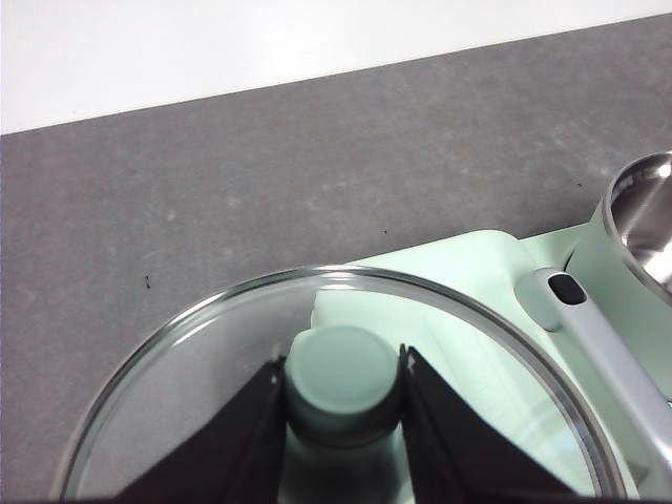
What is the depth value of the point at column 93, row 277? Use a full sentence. The point at column 93, row 277 is at a depth of 17.7 inches.
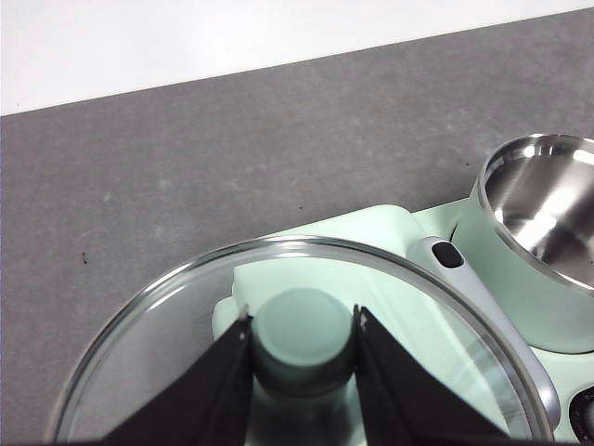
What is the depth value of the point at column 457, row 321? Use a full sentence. The point at column 457, row 321 is at a depth of 6.6 inches.
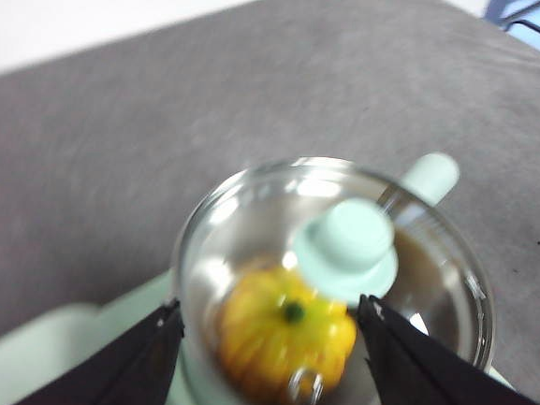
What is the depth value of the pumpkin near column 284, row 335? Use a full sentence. The pumpkin near column 284, row 335 is at a depth of 8.6 inches.
